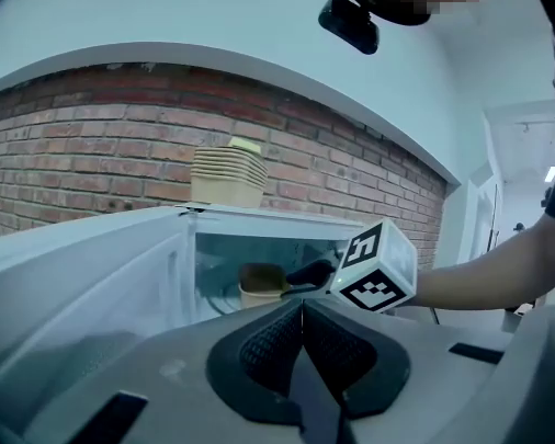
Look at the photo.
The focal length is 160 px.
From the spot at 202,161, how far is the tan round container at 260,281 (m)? Around 0.272 metres.
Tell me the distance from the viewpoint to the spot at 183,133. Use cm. About 43.6 centimetres.
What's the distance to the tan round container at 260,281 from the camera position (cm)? Estimated at 36.7 centimetres.
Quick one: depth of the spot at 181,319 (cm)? It's 18.7 centimetres away.
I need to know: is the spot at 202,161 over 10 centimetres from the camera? Yes
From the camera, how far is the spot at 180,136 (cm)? Somewhere near 43.5 centimetres.
